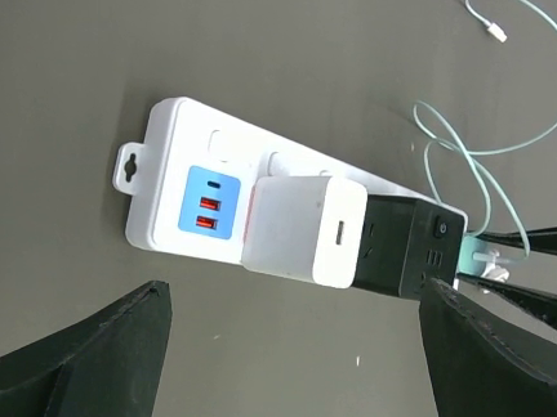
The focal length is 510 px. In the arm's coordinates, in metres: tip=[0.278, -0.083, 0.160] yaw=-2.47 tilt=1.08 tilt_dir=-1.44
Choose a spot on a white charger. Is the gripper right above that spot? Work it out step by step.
White charger: pixel (303, 229)
Spot straight below the gripper: (100, 262)
Gap right in the image ≈ 0.071 m
Gap up in the image ≈ 0.016 m
Image right, in the arm's axes = (cos(yaw), sin(yaw)) = (cos(-2.47), sin(-2.47)) = (-0.783, -0.622)
Image up, in the arm's axes = (-sin(yaw), cos(yaw)) = (0.622, -0.783)
Move = gap right × image right + gap up × image up = 0.071 × (-0.783, -0.622) + 0.016 × (0.622, -0.783) = (-0.046, -0.057) m
Target = tip + move = (0.278, -0.083) + (-0.046, -0.057) = (0.232, -0.140) m
Distance to move = √((-0.046)² + (-0.057)²) = 0.073 m
Lined up (within 0.02 m)? 0.073 ≥ 0.02, so no
